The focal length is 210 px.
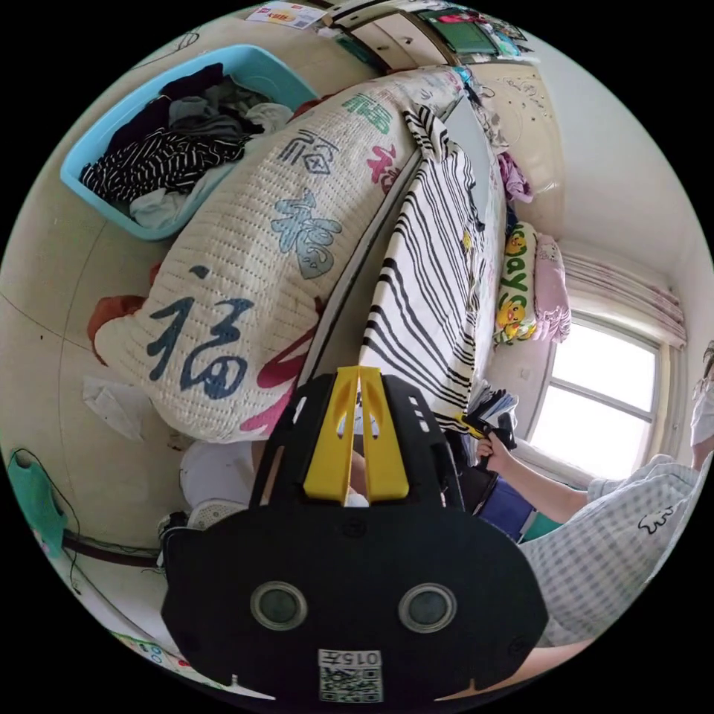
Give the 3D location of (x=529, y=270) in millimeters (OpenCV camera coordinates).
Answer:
(1080, -595, 989)

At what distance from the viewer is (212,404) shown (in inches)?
5.42

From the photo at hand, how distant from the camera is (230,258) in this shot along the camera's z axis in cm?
12.5

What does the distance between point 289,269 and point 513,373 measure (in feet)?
5.799

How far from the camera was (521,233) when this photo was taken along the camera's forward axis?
41.02 inches

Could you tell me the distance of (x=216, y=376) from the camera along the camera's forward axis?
13.3 centimetres

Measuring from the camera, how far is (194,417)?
135 mm

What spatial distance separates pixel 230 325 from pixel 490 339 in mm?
1466

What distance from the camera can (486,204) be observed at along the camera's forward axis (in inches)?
23.17

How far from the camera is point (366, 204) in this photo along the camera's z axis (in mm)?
200

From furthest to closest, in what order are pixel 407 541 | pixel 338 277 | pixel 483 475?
pixel 483 475 → pixel 338 277 → pixel 407 541

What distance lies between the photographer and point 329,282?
19.5cm

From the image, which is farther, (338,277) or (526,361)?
(526,361)

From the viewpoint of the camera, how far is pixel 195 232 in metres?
0.115

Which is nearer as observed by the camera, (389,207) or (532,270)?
(389,207)

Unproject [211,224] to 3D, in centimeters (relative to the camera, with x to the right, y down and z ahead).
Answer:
(-11.6, -10.9, 11.7)

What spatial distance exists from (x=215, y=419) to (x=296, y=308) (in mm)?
117

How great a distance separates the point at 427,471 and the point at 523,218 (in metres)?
2.126

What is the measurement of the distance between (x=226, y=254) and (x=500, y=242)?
1.397 m

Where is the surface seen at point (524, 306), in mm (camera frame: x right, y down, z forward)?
(986, -345, 990)

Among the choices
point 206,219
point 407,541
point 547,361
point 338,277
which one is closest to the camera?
point 407,541

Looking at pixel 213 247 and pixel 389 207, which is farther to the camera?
pixel 389 207

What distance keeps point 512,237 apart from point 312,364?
5.612 feet
